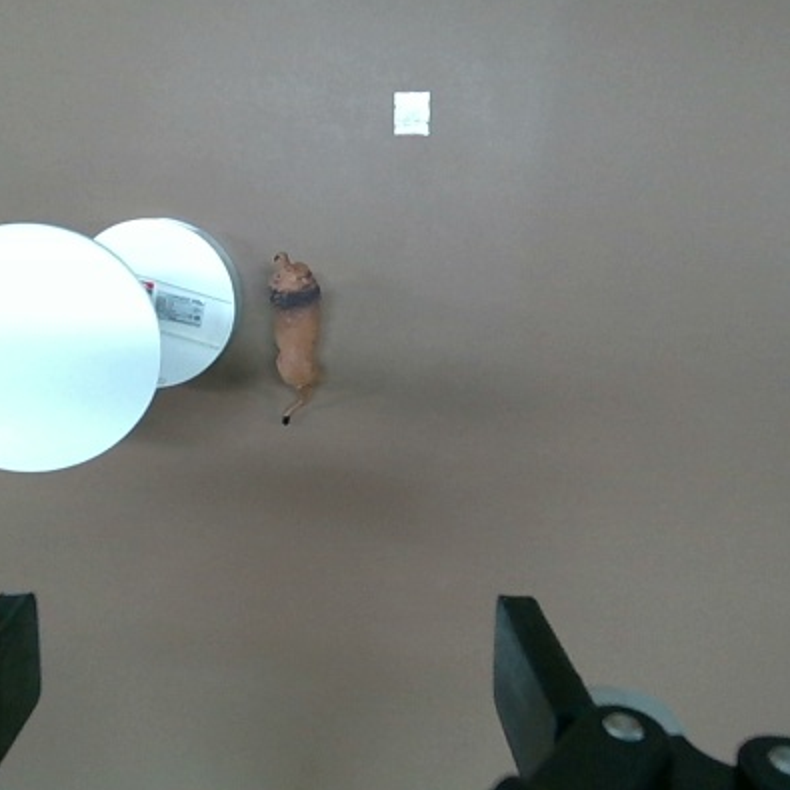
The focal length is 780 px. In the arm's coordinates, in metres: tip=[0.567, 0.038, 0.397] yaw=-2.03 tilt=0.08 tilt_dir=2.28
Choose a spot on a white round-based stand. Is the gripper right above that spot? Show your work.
White round-based stand: pixel (25, 347)
Spot straight below the gripper: (321, 317)
Offset right in the image ~ -0.129 m
Offset up in the image ~ 0.021 m, after correcting for the viewing angle (in raw pixels, the point is below the landing spot)
Image right, in the arm's axes = (cos(yaw), sin(yaw)) = (cos(-2.03), sin(-2.03)) = (-0.443, -0.896)
Image up, in the arm's axes = (-sin(yaw), cos(yaw)) = (0.896, -0.443)
Move = offset right * image right + offset up * image up = -0.129 * (-0.443, -0.896) + 0.021 * (0.896, -0.443) = (0.076, 0.106) m
New position = tip + move = (0.567, 0.038) + (0.076, 0.106) = (0.643, 0.144) m
Distance to move = sqrt(0.076**2 + 0.106**2) = 0.130 m
Lined up (within 0.02 m)? 0.130 >= 0.02, so no
